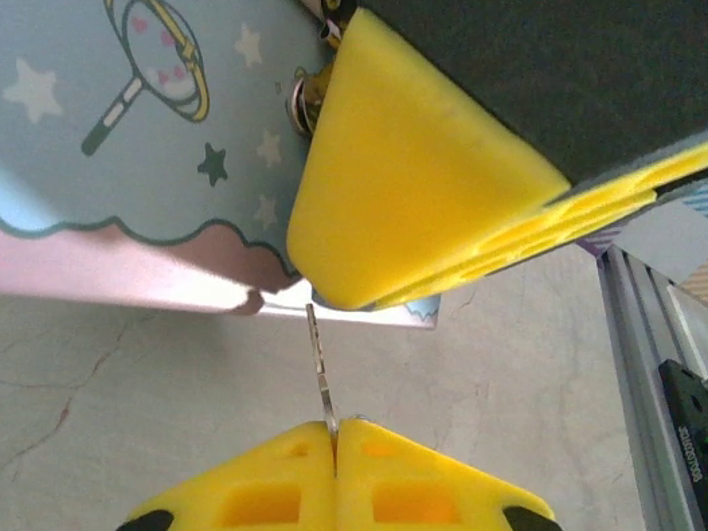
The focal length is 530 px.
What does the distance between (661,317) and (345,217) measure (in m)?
0.508

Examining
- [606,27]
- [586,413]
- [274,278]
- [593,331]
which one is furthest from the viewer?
[593,331]

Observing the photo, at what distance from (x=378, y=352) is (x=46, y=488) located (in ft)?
0.506

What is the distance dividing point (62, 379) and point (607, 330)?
1.259 feet

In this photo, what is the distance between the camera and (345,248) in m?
0.077

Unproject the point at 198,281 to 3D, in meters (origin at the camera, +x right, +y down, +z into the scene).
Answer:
(-0.025, 0.003, 0.084)

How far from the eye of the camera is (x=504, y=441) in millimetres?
260

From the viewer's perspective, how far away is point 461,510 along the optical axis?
0.065 m

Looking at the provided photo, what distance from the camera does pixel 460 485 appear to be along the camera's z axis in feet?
0.229

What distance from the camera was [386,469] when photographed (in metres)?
0.074

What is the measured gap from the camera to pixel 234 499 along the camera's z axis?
0.234ft

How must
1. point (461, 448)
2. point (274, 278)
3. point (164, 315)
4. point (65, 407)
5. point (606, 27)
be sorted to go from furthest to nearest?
1. point (461, 448)
2. point (164, 315)
3. point (65, 407)
4. point (274, 278)
5. point (606, 27)

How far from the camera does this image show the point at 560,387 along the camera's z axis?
32.1 centimetres

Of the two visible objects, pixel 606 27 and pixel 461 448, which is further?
pixel 461 448

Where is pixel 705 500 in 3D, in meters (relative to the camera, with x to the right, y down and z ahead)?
(0.193, 0.129, 0.298)

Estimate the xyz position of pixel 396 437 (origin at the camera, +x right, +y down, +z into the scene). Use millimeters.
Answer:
(7, 27, 84)

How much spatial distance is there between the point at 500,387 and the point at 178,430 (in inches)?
7.03

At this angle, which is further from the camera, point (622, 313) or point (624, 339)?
point (622, 313)

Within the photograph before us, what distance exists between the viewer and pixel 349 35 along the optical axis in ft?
0.218

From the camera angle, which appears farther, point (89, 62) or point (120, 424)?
point (120, 424)

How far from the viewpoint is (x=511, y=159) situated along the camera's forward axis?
0.062 meters

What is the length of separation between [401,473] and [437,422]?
0.182m

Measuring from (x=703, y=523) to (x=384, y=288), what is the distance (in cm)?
30.8
